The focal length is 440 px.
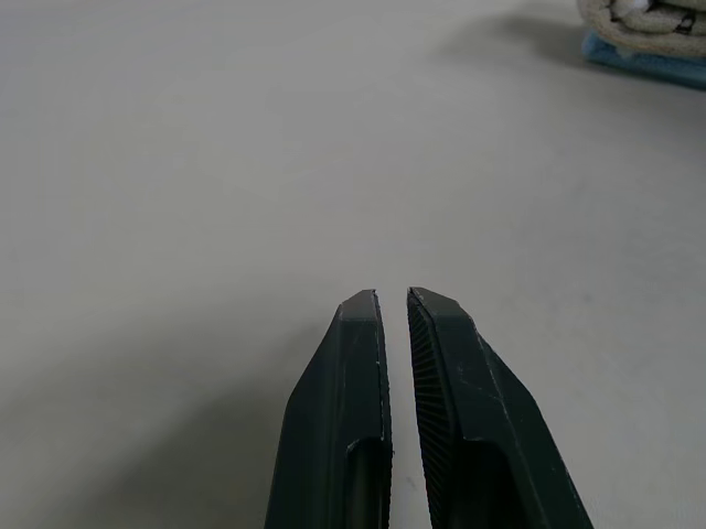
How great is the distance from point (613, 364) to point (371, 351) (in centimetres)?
9.3

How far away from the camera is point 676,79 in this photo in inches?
10.98

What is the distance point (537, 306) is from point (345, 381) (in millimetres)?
97

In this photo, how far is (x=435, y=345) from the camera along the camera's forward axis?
0.236 feet

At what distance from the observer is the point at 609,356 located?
0.128 m

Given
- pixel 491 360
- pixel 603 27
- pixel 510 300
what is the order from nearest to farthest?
1. pixel 491 360
2. pixel 510 300
3. pixel 603 27

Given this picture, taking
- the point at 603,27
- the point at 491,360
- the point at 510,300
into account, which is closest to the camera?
the point at 491,360

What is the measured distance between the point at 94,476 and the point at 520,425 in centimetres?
8.7

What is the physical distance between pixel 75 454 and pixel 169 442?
2.1 centimetres

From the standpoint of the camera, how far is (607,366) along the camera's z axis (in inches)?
4.94

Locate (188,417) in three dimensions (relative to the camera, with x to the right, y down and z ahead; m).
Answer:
(-0.038, 0.035, 0.101)

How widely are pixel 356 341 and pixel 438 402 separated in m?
0.016

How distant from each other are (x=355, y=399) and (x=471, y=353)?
21 millimetres

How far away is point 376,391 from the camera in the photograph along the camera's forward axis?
0.064m

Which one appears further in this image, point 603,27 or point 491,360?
point 603,27

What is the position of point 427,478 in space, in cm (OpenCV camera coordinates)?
(1.3, 3.7, 7.4)

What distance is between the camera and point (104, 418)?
101mm

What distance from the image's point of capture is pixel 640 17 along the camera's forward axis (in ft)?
0.859

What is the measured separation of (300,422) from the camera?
6.2 cm

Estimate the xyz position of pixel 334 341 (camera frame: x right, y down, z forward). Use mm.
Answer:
(-3, 13, 73)

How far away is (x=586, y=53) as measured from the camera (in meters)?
0.292
